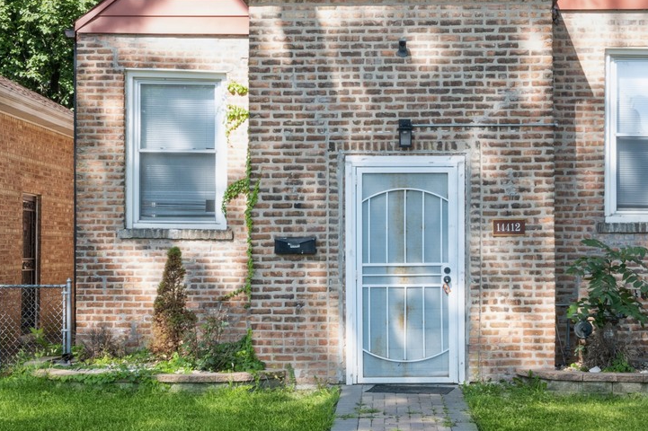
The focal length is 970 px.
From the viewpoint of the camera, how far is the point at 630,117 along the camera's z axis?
11.0 m

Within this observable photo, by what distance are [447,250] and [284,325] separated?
1.89 metres

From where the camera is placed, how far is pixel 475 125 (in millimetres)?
10103

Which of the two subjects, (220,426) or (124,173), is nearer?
(220,426)

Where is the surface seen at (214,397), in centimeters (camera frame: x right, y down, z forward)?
(-106, 178, 968)

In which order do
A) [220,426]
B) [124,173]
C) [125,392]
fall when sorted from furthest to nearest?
[124,173] → [125,392] → [220,426]

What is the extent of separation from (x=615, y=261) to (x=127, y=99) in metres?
6.08

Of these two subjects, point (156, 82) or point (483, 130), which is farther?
point (156, 82)

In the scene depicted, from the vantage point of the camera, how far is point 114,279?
11.9 m

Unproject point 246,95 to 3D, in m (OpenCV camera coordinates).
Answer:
(-0.91, -1.44, 11.82)

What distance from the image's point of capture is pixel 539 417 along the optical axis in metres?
8.31

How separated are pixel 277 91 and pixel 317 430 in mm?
3900

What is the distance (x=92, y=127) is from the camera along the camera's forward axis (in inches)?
471

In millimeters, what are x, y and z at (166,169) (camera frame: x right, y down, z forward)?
(-1886, -561, 12046)

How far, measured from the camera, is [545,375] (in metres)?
9.71

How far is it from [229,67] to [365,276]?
10.7ft

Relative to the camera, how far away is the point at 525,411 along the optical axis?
28.1 feet

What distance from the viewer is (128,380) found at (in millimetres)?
10369

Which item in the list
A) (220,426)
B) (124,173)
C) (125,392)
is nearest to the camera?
(220,426)

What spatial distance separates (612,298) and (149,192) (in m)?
5.68

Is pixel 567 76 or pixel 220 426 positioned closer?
pixel 220 426

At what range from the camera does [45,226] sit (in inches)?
683

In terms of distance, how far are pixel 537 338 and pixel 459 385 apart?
0.94 meters
